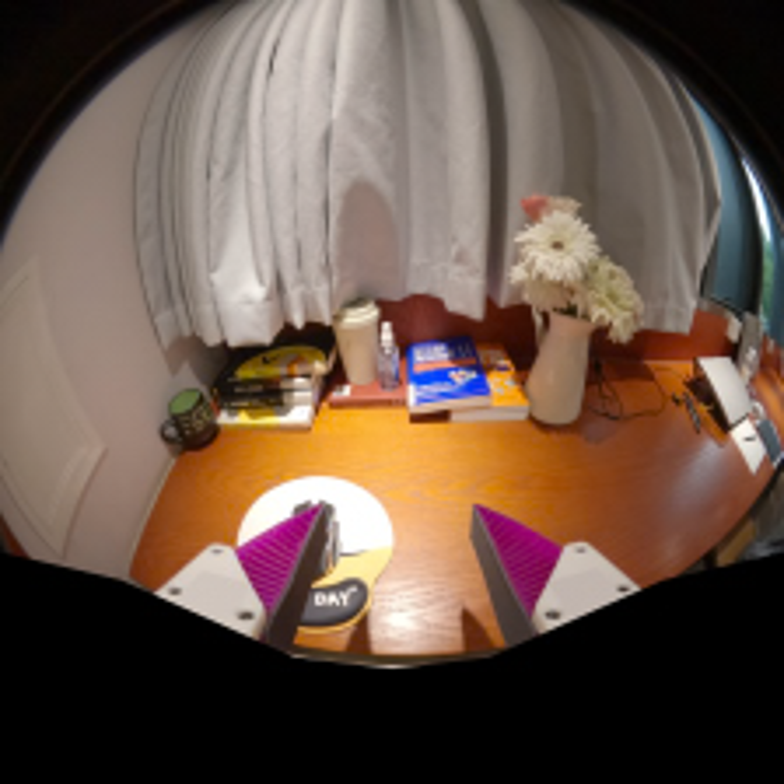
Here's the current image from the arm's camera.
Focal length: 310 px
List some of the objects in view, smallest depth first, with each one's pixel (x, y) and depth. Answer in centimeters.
1. white flower: [607, 299], 32.8 cm
2. white flower: [572, 208], 33.0 cm
3. white flower: [558, 246], 33.4 cm
4. white flower: [544, 295], 38.3 cm
5. white flower vase: [554, 386], 48.6 cm
6. green mug: [190, 421], 48.7 cm
7. beige travel cup: [355, 327], 53.0 cm
8. orange book: [509, 400], 53.2 cm
9. clear spray bottle: [390, 355], 55.2 cm
10. blue book: [442, 372], 58.5 cm
11. black cable: [607, 390], 58.6 cm
12. red book: [341, 393], 60.5 cm

